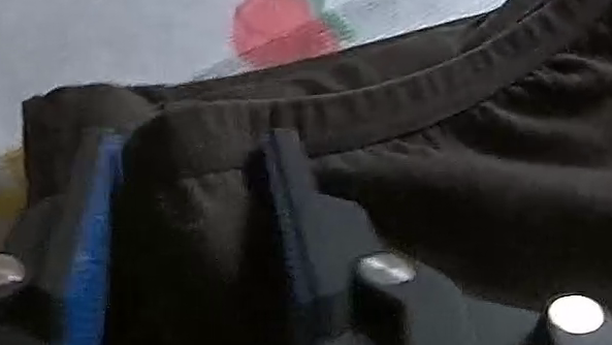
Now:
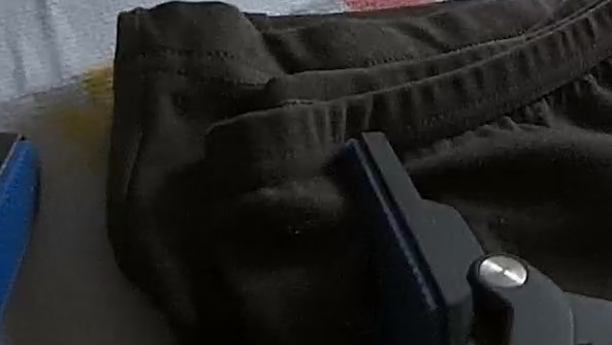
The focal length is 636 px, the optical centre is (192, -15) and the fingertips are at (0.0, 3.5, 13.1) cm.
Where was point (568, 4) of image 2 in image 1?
[472, 38]
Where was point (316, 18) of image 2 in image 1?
[215, 82]
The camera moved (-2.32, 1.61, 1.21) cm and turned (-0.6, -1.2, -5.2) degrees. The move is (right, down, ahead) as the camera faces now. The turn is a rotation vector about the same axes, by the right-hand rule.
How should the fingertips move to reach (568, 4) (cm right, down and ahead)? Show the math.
Same point in image 1: (472, 38)
Lens distortion: too large to triangulate
Depth ≈ 15.6 cm
Right of the camera ≈ 10.5 cm
Down from the camera ≈ 0.5 cm
From the fingertips = (right, down, depth) - fingertips = (10.5, 0.5, 15.6) - (0.0, 3.5, 13.1) = (10.5, -3.0, 2.5) cm
Between the fingers? no
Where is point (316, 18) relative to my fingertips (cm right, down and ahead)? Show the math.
Same point in image 1: (215, 82)
Lens distortion: small
Without the rotation = (215, 82) rotated by (0.6, 1.2, 5.2) degrees = (220, 78)
Parallax in x = 220 - 316 = -96 px
Pixels from centre = 220 - 192 = 28 px
Depth = (focal length × move right - pixels from centre × move ahead) / parallax = (636 × (-2.32) - 28 × 1.21) / (-96) = (-1475.52 - 33.88) / (-96) = -1509.4 / (-96) = 15.7 cm
Right of the camera = (x - centre x) × depth / focal length = (316 - 192) × 15.7 / 636 = 3.1 cm
Down from the camera = (y - centre y) × depth / focal length = (18 - (-15)) × 15.7 / 636 = 0.8 cm
From the fingertips = (right, down, depth) - fingertips = (3.1, 0.8, 15.7) - (0.0, 3.5, 13.1) = (3.1, -2.7, 2.6) cm
Between the fingers? no
